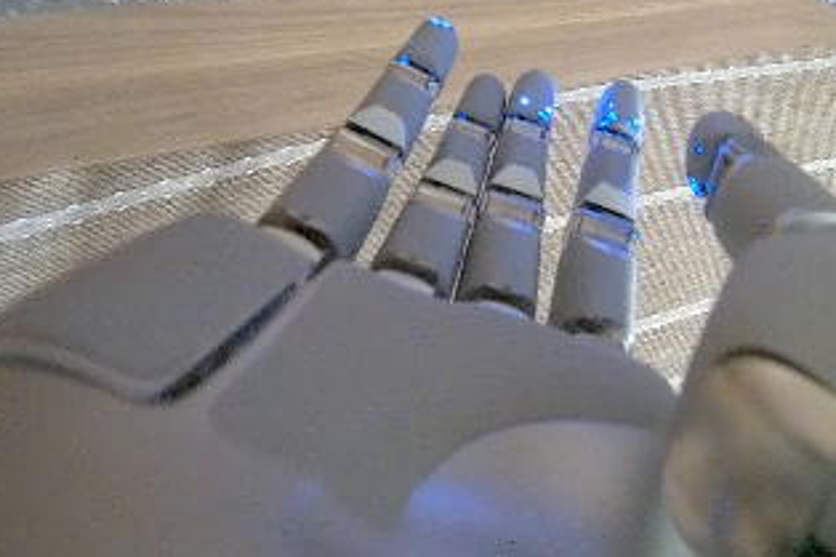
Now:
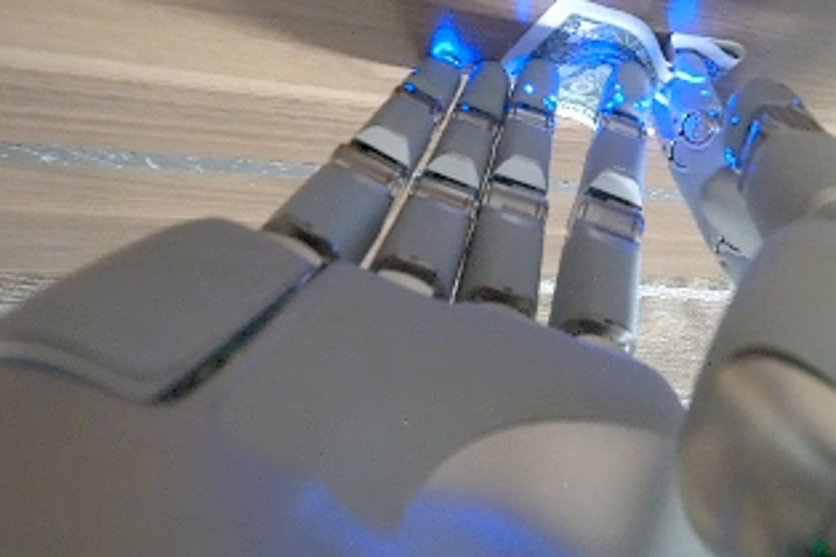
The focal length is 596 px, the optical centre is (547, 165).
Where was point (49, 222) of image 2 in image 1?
[166, 85]
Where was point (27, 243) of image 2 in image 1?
[147, 117]
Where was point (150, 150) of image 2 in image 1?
out of view
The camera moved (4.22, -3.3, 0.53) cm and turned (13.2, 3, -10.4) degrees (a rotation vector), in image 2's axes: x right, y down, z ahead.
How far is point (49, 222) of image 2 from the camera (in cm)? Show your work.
In image 1: (166, 85)
Lens distortion: small
With the camera's turn undone = (166, 85) rotated by (-13.2, -3, 10.4) degrees = (137, 150)
Parallax in x = 137 - 49 = 88 px
Pixels from centre = 137 - 547 = -410 px
Depth = (focal length · move right - pixels from centre · move ahead) / parallax = (596 · 4.22 - (-410) · 0.53) / 88 = (2515.12 - (-217.3)) / 88 = 2732.42 / 88 = 31.1 cm
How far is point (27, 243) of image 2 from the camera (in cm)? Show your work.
In image 1: (147, 117)
Lens distortion: small
With the camera's turn undone = (147, 117) rotated by (-13.2, -3, 10.4) degrees = (106, 178)
Parallax in x = 106 - 27 = 79 px
Pixels from centre = 106 - 547 = -441 px
Depth = (focal length · move right - pixels from centre · move ahead) / parallax = (596 · 4.22 - (-441) · 0.53) / 79 = (2515.12 - (-233.73)) / 79 = 2748.85 / 79 = 34.8 cm
